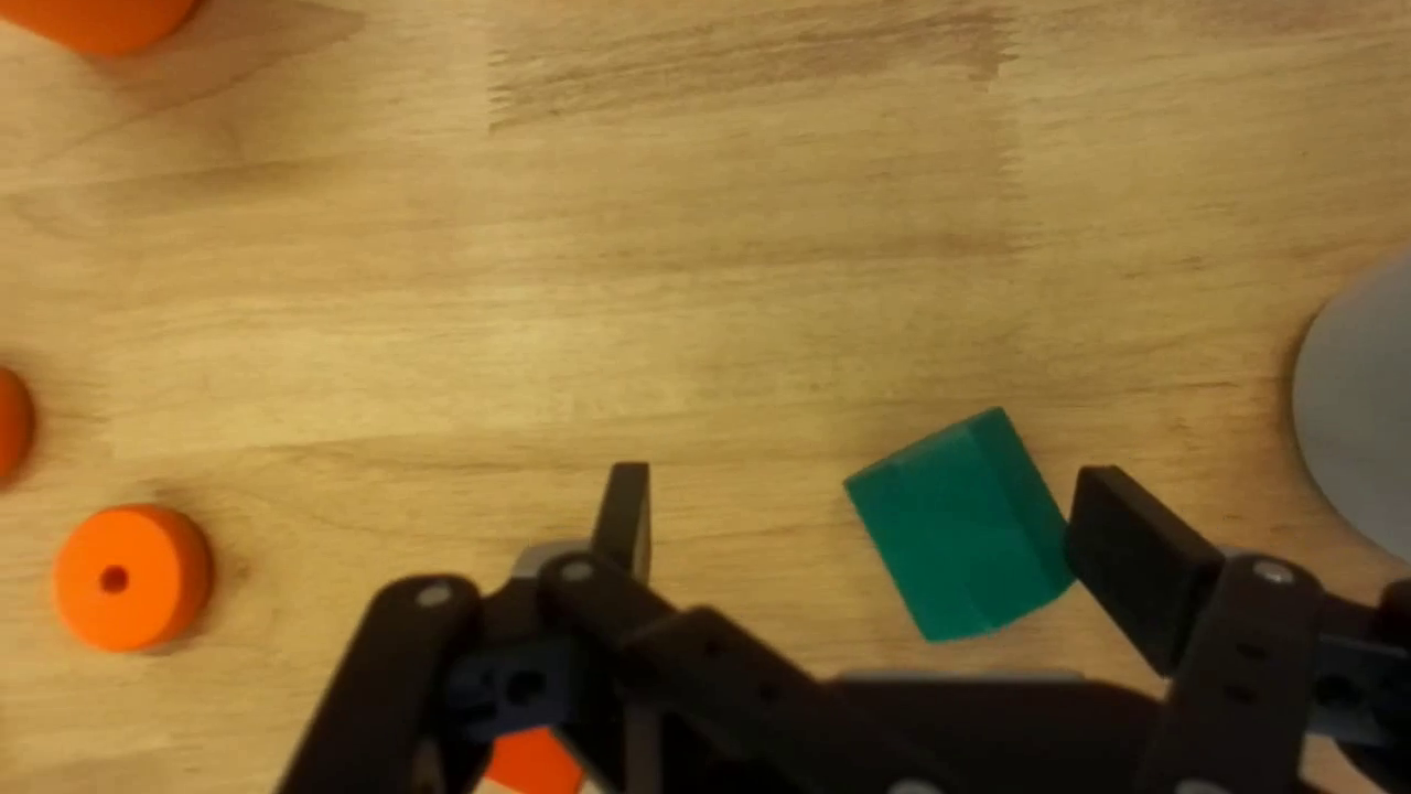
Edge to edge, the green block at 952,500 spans 0.036 meters.
